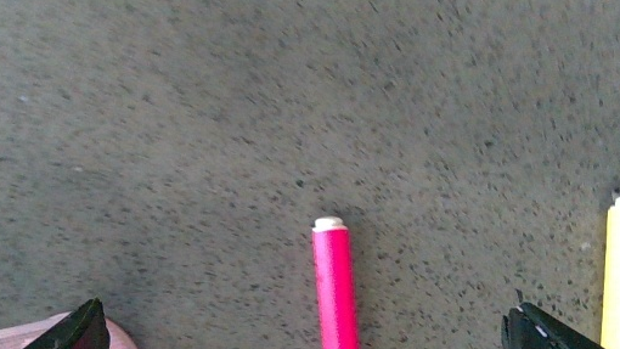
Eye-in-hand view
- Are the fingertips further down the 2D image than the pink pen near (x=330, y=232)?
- Yes.
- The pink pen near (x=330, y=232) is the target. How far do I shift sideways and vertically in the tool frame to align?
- Right by 0.9 inches, down by 1.9 inches.
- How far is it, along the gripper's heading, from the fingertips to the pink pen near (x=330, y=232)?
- Roughly 4.2 inches.
